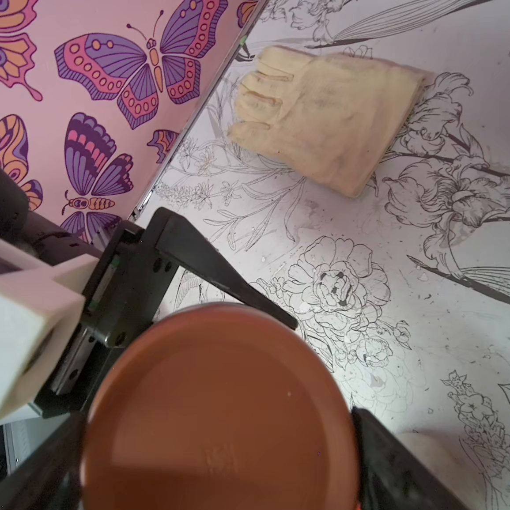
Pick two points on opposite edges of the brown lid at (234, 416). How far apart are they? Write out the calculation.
True size ≈ 7.4 cm
Endpoints: (90, 416), (350, 416)
Apparent size = 350 − 90 = 260 px
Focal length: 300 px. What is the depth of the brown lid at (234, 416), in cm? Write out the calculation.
Distance = focal length × true size ÷ apparent size = 300 × 7.4 ÷ 260 = 8.5 cm
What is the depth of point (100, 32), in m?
0.442
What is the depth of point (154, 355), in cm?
8.8
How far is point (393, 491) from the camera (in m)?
0.072
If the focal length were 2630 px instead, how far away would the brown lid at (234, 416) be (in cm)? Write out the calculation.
Distance = focal length × true size ÷ apparent size = 2630 × 7.4 ÷ 260 = 74.9 cm
